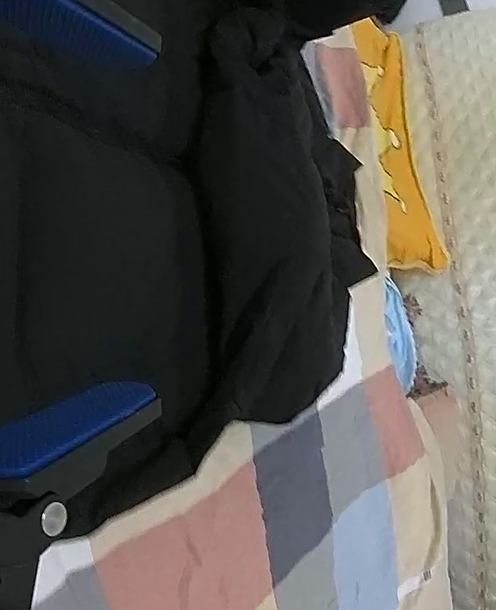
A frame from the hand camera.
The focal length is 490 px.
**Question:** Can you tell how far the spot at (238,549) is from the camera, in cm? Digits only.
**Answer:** 48.0

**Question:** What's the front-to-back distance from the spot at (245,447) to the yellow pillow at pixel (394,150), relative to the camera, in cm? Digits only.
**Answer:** 43.4

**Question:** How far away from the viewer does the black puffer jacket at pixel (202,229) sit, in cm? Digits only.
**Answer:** 41.5

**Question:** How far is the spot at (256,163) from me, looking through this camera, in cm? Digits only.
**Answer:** 40.9

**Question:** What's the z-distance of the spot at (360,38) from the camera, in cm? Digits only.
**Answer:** 90.6

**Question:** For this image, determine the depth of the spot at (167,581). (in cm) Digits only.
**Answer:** 38.8

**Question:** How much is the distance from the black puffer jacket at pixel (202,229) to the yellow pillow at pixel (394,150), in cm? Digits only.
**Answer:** 68.8

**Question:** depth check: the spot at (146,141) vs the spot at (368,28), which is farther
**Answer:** spot at (368,28)

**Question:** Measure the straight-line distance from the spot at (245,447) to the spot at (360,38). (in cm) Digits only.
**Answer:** 85.0

